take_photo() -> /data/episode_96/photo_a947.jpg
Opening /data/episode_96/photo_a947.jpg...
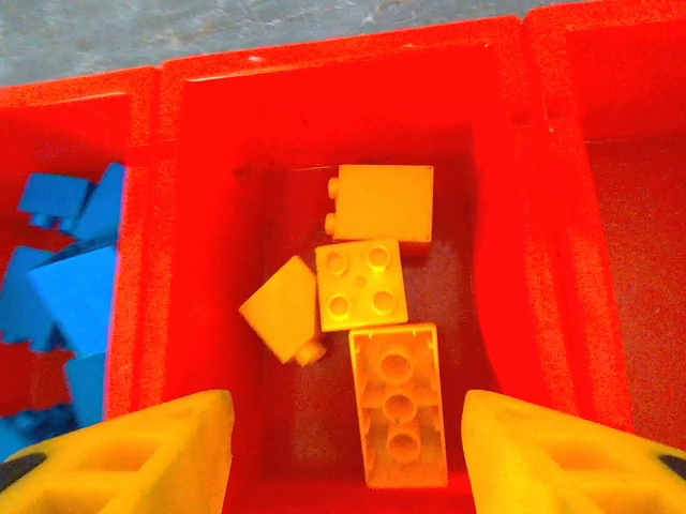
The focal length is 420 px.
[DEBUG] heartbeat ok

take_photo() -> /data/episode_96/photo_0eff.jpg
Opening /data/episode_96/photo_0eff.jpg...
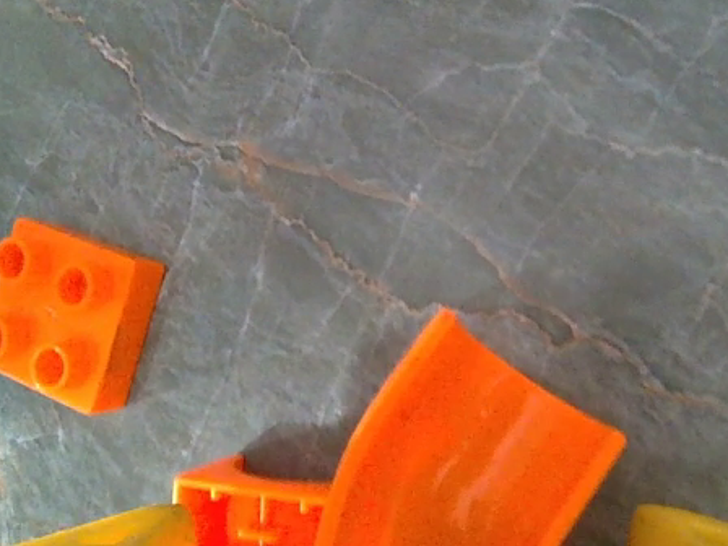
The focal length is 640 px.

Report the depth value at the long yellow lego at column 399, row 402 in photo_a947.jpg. 6.1 in
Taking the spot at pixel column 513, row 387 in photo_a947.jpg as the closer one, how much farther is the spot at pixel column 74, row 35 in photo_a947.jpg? 5.0 in
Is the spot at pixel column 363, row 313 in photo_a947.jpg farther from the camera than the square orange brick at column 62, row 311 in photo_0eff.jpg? Yes
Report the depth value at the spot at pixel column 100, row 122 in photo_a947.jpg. 6.3 in
